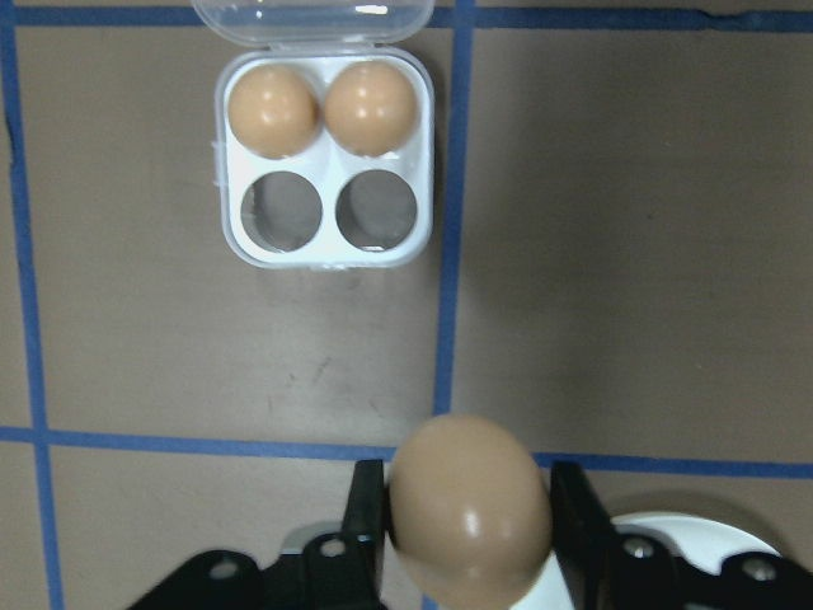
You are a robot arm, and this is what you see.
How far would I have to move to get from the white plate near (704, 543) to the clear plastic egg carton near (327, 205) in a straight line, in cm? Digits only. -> 28.1
